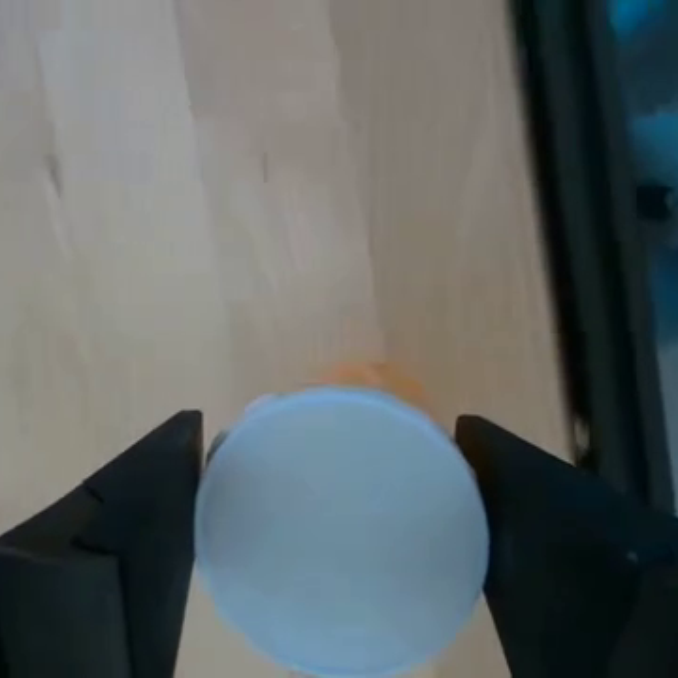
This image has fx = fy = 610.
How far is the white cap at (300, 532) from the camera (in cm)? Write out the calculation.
True size: about 4.2 cm
Edge pixels: (196, 532), (486, 532)
Size in pixels = 486 - 196 = 290 px
Distance from the camera = focal length * true size / size in pixels = 610 * 4.2 / 290 = 8.8 cm
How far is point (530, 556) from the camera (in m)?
0.08
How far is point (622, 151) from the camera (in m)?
0.17
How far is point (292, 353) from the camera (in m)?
0.20
